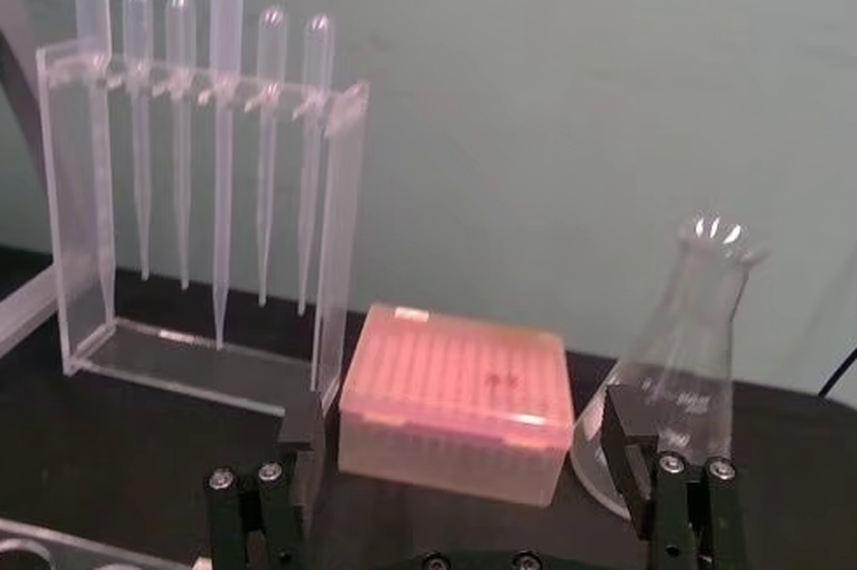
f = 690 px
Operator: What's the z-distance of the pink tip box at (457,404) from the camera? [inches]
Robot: Roughly 13.4 in.
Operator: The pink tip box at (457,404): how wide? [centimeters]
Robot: My estimate is 11.4 cm.
